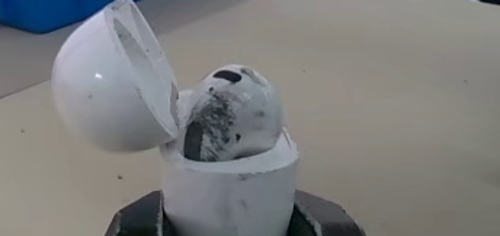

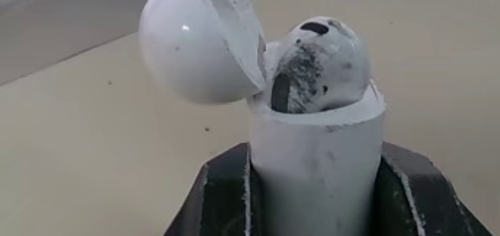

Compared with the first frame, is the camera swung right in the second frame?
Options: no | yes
no
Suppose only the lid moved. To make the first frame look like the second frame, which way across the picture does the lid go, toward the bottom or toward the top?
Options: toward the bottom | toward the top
toward the top
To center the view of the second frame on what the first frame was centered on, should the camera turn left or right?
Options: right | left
right
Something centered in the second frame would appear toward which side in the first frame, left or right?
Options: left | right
left
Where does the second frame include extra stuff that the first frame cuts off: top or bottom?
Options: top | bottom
bottom
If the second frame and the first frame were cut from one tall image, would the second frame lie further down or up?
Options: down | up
down
